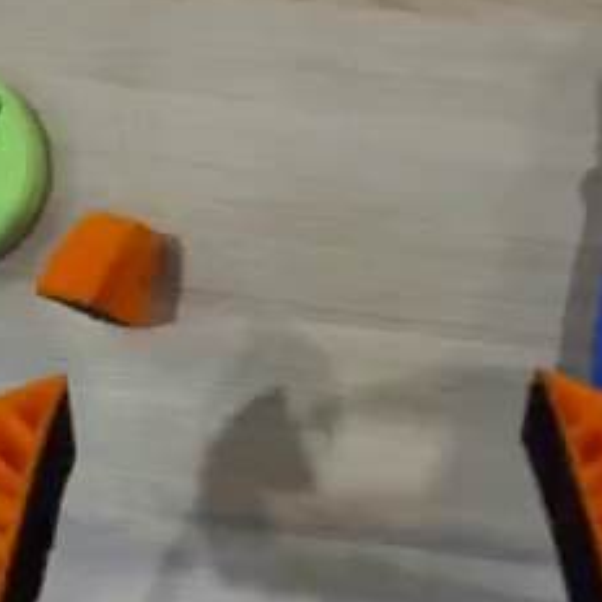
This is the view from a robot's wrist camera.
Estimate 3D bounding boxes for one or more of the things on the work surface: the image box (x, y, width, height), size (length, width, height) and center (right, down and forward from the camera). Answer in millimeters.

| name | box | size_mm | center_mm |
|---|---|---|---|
| small orange plastic piece | [36, 210, 127, 117] | [39, 24, 84] | [-72, -11, 361] |

